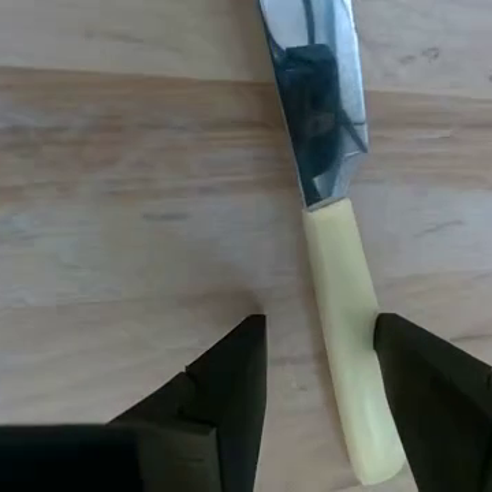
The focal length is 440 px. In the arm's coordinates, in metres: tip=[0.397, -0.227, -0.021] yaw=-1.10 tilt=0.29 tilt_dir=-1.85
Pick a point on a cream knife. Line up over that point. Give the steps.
Cream knife: pixel (350, 342)
Spot straight below the gripper: (319, 327)
Error right in the picture ≈ 0.002 m
Error up in the picture ≈ 0.009 m, after correcting for the viewing angle (in raw pixels, the point is below the landing spot)
Picture right, in the arm's axes = (cos(yaw), sin(yaw)) = (cos(-1.10), sin(-1.10)) = (0.454, -0.891)
Picture up, in the arm's axes = (-sin(yaw), cos(yaw)) = (0.891, 0.454)
Move = error right * picture right + error up * picture up = 0.002 * (0.454, -0.891) + 0.009 * (0.891, 0.454) = (0.009, 0.002) m
Target = tip + move = (0.397, -0.227) + (0.009, 0.002) = (0.406, -0.225) m
Length of the move = sqrt(0.009^2 + 0.002^2) = 0.009 m
Lined up to begin with (within 0.02 m)? 0.009 < 0.02, so yes
